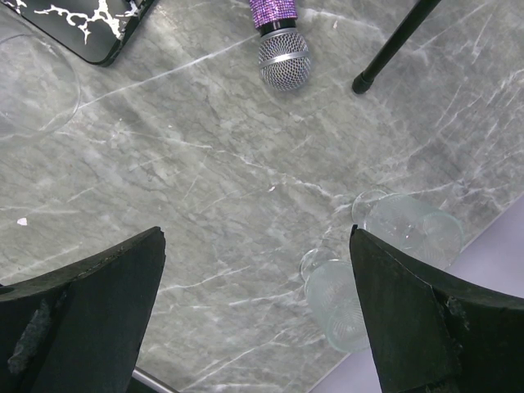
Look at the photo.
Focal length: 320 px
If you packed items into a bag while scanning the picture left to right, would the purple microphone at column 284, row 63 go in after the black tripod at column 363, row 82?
No
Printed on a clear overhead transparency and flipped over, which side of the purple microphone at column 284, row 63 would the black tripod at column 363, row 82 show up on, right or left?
Left
